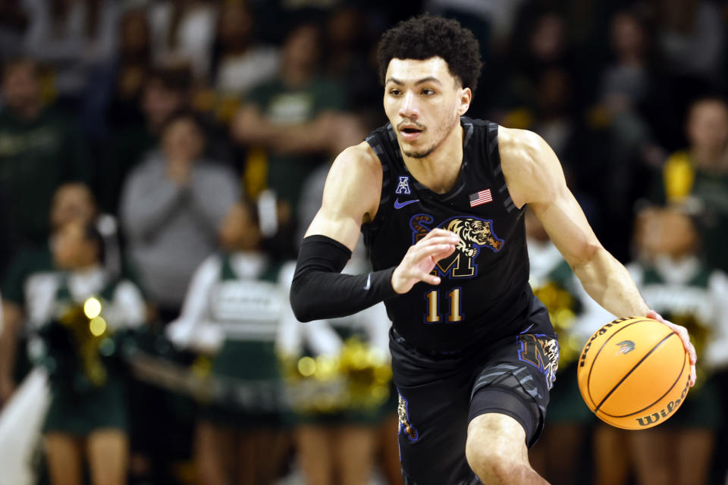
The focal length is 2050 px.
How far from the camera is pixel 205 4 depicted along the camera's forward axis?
19.9 m

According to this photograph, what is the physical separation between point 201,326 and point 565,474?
2.95m

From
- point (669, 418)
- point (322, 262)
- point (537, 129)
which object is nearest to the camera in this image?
point (322, 262)

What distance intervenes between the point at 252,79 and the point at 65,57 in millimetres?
2270

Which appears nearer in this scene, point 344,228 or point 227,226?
point 344,228

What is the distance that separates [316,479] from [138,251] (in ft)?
11.1

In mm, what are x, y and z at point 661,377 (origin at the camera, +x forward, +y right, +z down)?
(7848, 1141, 519)

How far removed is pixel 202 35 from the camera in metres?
19.5

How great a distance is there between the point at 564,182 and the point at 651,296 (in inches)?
270

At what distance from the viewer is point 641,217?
51.8 feet

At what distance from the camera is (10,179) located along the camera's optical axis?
59.8ft

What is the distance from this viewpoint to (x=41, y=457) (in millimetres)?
14930

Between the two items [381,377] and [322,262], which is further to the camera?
[381,377]

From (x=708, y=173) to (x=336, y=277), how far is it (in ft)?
28.3

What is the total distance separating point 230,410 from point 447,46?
24.3 ft

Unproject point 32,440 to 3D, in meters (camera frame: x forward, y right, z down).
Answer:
(14.99, -2.42, 1.45)

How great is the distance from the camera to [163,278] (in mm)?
16875

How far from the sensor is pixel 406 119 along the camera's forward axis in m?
8.03

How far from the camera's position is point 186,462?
1711cm

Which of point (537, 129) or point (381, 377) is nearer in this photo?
point (381, 377)

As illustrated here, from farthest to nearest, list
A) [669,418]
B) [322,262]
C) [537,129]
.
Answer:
[537,129]
[669,418]
[322,262]

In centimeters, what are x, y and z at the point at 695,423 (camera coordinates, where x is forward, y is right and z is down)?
(1458, 236, 129)

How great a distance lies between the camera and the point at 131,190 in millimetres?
17391
